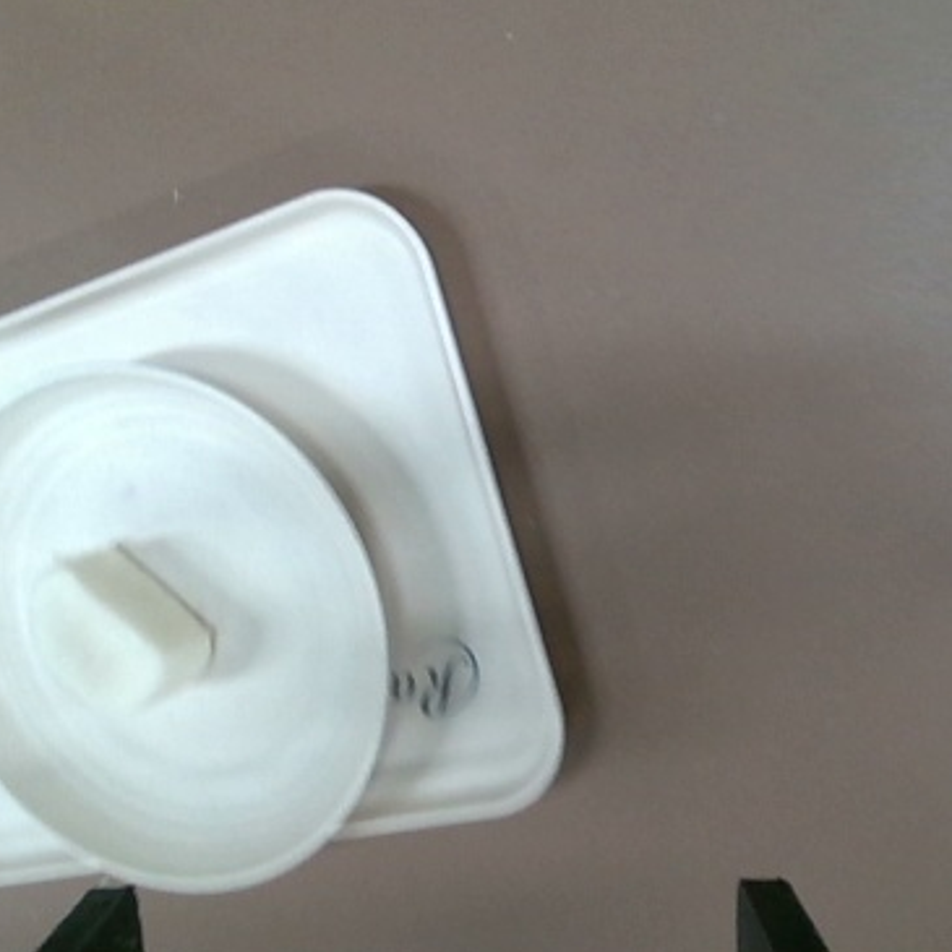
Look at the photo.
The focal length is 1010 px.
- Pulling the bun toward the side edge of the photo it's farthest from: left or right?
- right
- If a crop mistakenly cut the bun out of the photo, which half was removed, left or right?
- left
